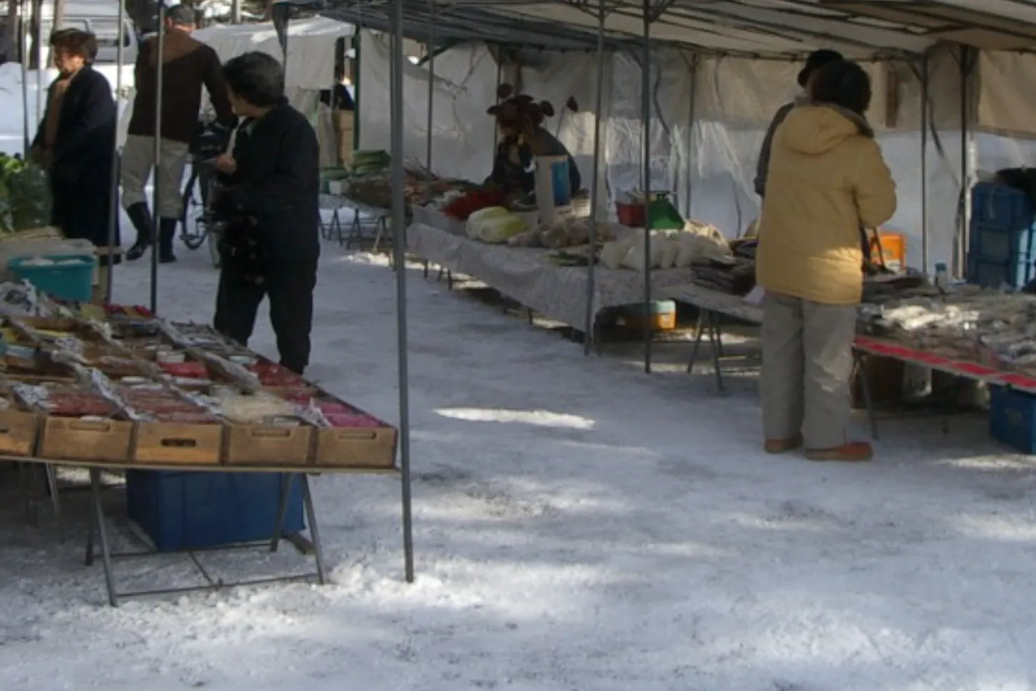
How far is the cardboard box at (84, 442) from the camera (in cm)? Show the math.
Edges: (39, 438), (131, 439)
Real size ≈ 26.1 cm
Size in the image = √((131 - 39)² + (439 - 438)²) = 92 px
Focal length ≈ 1640 px
Depth = focal length · real size / size in the image = 1640 · 26.1 / 92 = 465.3 cm
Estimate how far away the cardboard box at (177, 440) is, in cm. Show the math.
Edges: (132, 441), (222, 444)
Real size ≈ 25.6 cm
Size in the image = √((222 - 132)² + (444 - 441)²) = 90 px
Depth = focal length · real size / size in the image = 1640 · 25.6 / 90 = 466.5 cm
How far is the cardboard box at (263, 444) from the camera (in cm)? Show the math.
Edges: (224, 444), (313, 444)
Real size ≈ 25.9 cm
Size in the image = 313 - 224 = 89 px
Depth = focal length · real size / size in the image = 1640 · 25.9 / 89 = 477.3 cm
